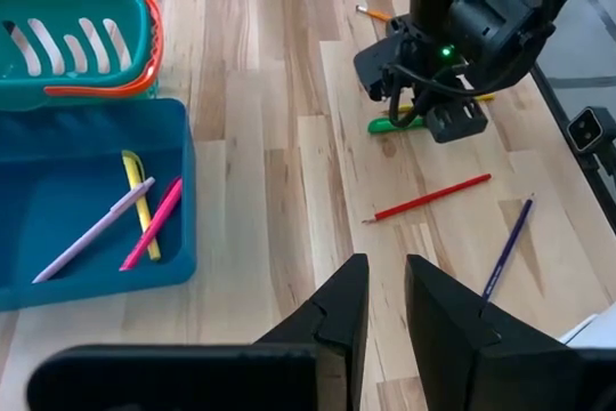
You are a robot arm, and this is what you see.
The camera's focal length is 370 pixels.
Query: To tap the pink marker at x=171, y=199 on the edge nearest to the gripper, which edge should the gripper aim for, right or left as seen by the camera?
Result: right
Query: If the image were rotated 180 degrees, which side would the lilac pen at x=136, y=193 be on, right or left?
Result: right
